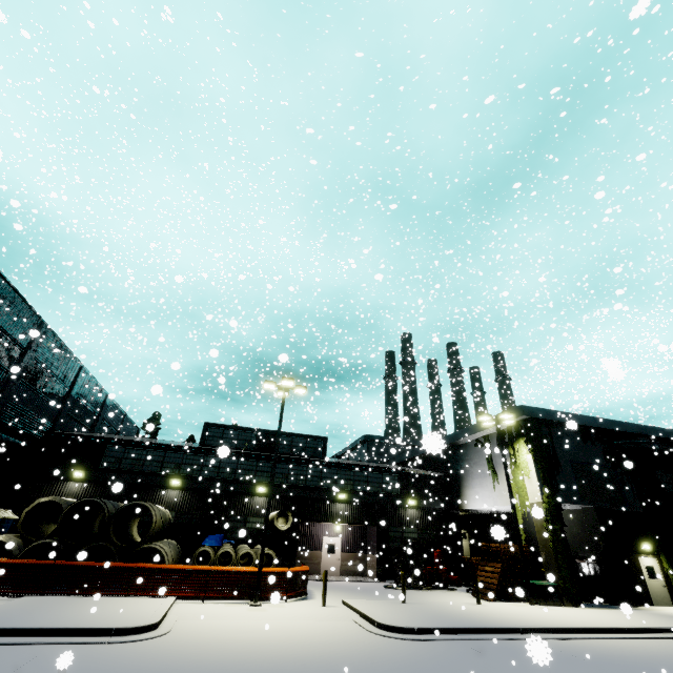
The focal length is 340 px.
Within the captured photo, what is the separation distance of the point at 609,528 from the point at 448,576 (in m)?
11.2

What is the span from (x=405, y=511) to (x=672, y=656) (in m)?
17.1

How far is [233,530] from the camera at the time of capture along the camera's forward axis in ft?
76.4

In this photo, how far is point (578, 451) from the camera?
23125 millimetres

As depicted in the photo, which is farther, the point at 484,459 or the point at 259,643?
the point at 484,459

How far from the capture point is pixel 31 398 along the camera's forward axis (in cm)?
2511

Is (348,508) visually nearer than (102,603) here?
No

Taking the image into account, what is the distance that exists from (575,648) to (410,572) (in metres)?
12.7

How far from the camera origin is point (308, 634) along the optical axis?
438 inches

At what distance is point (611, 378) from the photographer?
3.68 meters

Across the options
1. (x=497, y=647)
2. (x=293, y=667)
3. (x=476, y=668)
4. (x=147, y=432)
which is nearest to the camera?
(x=293, y=667)

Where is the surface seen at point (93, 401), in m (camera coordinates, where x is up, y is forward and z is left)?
(-6.74, 35.09, 25.39)

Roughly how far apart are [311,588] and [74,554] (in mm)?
12310

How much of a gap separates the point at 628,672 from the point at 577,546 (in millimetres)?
15267

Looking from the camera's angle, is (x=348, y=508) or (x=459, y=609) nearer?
(x=459, y=609)

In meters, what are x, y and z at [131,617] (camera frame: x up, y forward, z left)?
(-8.99, 10.76, 6.54)

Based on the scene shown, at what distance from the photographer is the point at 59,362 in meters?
27.9

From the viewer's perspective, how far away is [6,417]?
2298 centimetres

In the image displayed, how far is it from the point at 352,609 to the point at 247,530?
37.9ft

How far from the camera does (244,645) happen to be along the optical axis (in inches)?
383

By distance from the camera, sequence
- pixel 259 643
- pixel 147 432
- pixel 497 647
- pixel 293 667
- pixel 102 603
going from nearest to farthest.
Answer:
pixel 293 667 → pixel 259 643 → pixel 497 647 → pixel 102 603 → pixel 147 432

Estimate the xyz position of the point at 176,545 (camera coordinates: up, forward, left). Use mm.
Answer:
(-12241, 19734, 9405)

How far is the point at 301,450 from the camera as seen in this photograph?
30.0 m
